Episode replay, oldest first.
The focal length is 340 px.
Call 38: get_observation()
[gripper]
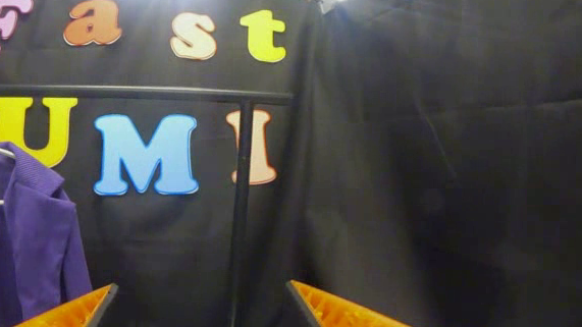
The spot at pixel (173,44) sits 122.7 cm from the camera.
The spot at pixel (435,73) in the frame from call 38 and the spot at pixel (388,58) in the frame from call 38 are 24.5 cm apart.
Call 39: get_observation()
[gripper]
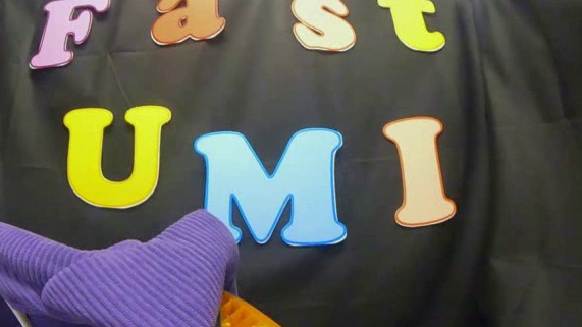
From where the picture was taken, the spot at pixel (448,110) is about 91.8 cm away.
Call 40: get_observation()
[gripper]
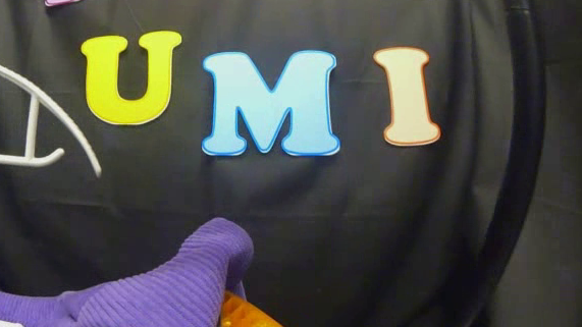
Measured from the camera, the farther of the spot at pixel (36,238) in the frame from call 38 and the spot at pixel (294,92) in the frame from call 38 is the spot at pixel (294,92) in the frame from call 38.
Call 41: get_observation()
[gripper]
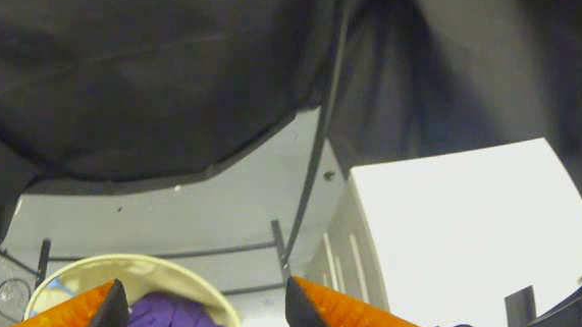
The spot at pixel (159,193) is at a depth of 115.1 cm.
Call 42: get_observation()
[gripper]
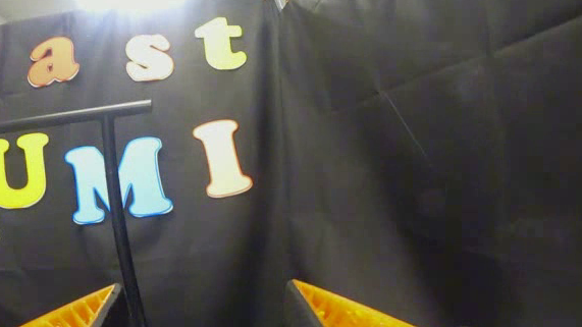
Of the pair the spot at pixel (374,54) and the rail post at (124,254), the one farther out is the spot at pixel (374,54).
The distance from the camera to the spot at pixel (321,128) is 114.2 cm.
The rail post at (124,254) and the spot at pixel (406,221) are 60.8 cm apart.
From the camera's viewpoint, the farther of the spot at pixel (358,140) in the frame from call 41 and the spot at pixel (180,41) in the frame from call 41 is the spot at pixel (358,140) in the frame from call 41.
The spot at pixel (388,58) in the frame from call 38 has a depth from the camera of 101.4 cm.
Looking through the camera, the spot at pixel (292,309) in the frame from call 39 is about 77.1 cm away.
